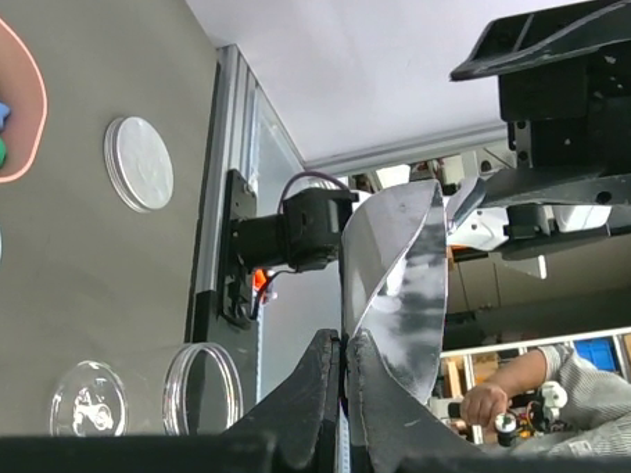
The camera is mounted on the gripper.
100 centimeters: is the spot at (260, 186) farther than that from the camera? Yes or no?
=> No
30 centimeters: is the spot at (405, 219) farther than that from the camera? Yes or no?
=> No
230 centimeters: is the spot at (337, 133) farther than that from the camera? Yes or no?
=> No
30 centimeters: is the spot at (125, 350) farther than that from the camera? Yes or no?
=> Yes
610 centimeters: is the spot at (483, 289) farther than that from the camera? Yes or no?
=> No
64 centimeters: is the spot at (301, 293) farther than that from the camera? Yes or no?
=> Yes
